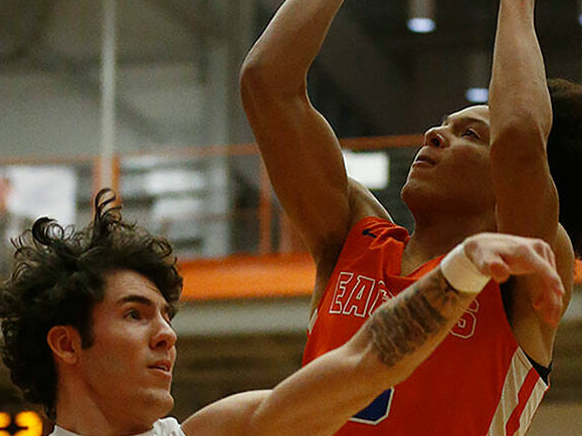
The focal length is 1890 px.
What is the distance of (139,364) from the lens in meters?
3.89

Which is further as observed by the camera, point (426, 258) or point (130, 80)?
point (130, 80)

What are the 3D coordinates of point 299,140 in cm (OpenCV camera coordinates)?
(2, -19, 455)

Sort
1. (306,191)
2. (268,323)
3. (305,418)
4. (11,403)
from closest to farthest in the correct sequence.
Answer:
1. (305,418)
2. (306,191)
3. (268,323)
4. (11,403)

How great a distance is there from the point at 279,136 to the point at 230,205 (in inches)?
579

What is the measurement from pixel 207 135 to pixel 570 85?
15.4 meters

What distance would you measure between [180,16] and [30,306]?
16.1m

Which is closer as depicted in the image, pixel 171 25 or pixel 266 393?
pixel 266 393

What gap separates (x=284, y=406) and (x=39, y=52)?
57.1ft

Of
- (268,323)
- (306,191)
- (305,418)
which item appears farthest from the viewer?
(268,323)

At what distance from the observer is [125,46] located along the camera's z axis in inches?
815

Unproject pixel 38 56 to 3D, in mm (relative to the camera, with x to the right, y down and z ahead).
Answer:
(-2789, -1783, 20861)

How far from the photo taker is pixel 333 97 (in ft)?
67.1

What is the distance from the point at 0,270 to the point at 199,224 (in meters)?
3.91

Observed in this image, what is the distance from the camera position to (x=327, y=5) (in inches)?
176

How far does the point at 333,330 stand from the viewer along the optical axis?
444 centimetres

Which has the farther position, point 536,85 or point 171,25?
point 171,25

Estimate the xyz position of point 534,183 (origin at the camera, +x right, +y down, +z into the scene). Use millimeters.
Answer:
(535, -76, 4177)

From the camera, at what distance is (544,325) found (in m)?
4.37

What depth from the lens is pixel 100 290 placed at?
3954 millimetres

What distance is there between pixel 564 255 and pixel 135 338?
1081 mm

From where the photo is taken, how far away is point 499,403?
4.36 m

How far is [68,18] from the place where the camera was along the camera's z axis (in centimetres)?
2094
